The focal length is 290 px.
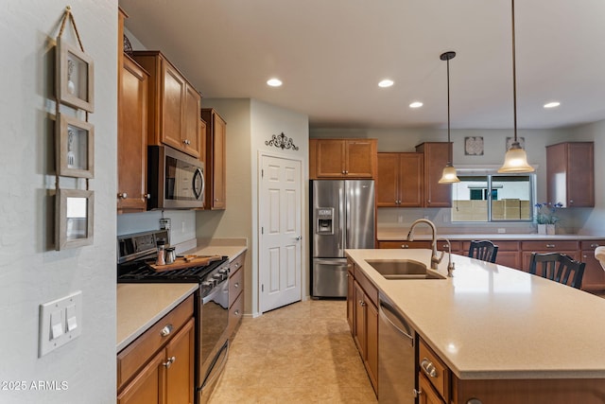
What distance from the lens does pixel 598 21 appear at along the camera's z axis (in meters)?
2.06

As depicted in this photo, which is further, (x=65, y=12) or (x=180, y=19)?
(x=180, y=19)

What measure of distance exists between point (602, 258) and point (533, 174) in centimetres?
305

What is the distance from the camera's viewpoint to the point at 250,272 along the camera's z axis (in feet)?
11.6

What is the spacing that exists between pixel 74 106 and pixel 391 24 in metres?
2.13

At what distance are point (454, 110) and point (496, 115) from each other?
797mm

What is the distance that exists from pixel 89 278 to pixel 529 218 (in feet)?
20.3

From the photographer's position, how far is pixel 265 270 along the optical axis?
3.65m

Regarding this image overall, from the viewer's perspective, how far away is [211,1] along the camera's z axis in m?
1.87

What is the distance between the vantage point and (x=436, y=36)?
225cm

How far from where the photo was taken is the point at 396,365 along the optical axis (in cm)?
145

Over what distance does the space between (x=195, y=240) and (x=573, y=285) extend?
3.37m

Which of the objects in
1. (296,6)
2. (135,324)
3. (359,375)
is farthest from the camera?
(359,375)

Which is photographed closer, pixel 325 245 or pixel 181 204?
pixel 181 204

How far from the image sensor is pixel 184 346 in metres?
1.61

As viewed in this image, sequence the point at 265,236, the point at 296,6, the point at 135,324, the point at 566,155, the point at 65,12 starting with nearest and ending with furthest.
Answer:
the point at 65,12 < the point at 135,324 < the point at 296,6 < the point at 265,236 < the point at 566,155

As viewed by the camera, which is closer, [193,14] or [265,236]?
[193,14]

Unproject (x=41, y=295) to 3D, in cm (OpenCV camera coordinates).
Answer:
(-55, 20, 61)

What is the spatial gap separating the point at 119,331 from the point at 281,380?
1.56m

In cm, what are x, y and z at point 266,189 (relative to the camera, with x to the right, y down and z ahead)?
(-47, -16, 370)

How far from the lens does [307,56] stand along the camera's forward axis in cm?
255

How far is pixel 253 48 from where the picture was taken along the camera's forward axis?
95.8 inches

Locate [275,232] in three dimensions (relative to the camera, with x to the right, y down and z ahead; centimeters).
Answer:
(-35, 40, 379)
